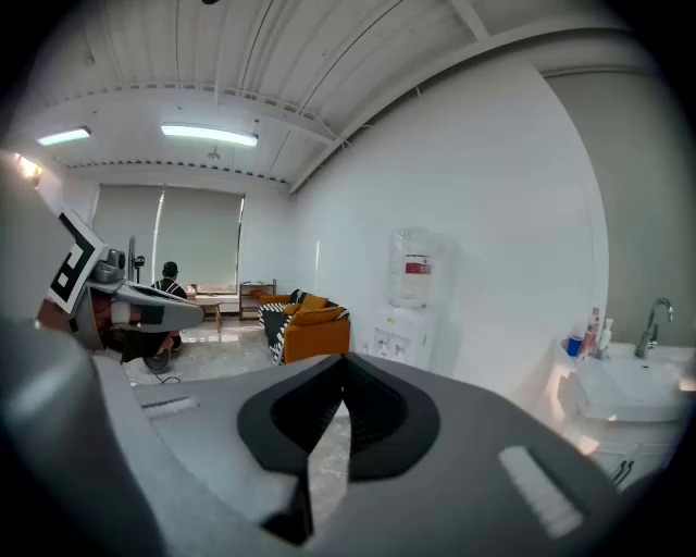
the surface at 278,159 ↔ the surface at 231,231 distance: 1.98 metres.
distance from camera to the surface at 224,210: 3.30 metres.
the surface at 231,231 distance from lens: 3.41 metres.
less depth (the surface at 333,135 vs the surface at 301,269): The surface at 333,135.
